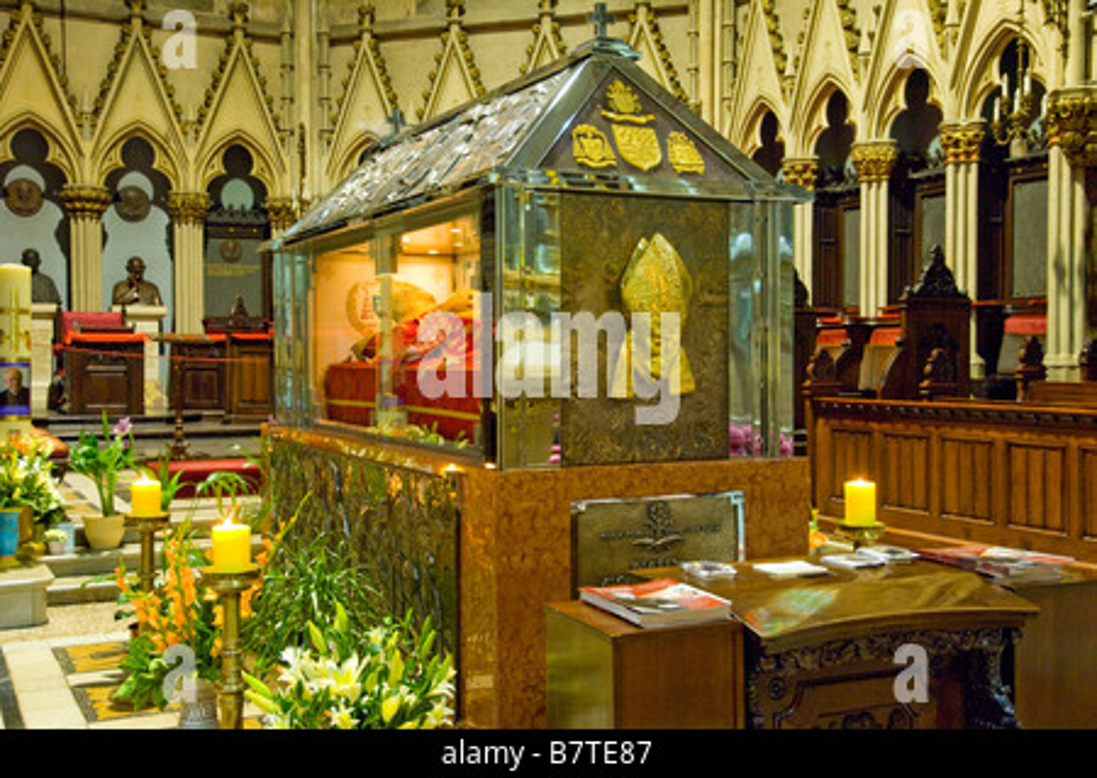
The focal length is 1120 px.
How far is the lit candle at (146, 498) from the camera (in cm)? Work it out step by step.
Edge pixels: (145, 473), (145, 518)
Physical size ≈ 17.9 cm
Size in pixels = 518 - 473 = 45 px
Depth = focal length * physical size / size in pixels = 1120 * 17.9 / 45 = 445.5 cm
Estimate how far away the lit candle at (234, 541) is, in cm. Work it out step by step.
Edge pixels: (228, 517), (228, 573)
Physical size ≈ 14.6 cm
Size in pixels = 573 - 517 = 56 px
Depth = focal length * physical size / size in pixels = 1120 * 14.6 / 56 = 292.0 cm
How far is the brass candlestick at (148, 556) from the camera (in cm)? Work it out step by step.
Edge pixels: (146, 516), (151, 589)
Physical size ≈ 29.9 cm
Size in pixels = sqrt((151 - 146)^2 + (589 - 516)^2) = 73 px
Depth = focal length * physical size / size in pixels = 1120 * 29.9 / 73 = 458.7 cm
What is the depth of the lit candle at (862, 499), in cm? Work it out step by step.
Edge pixels: (860, 478), (860, 527)
Physical size ≈ 15.7 cm
Size in pixels = 527 - 478 = 49 px
Depth = focal length * physical size / size in pixels = 1120 * 15.7 / 49 = 358.9 cm
